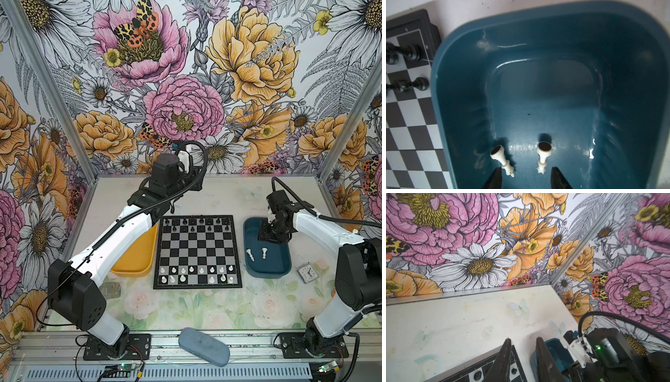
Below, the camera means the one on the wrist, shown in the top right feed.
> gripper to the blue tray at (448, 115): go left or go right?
left
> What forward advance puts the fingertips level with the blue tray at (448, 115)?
3 centimetres
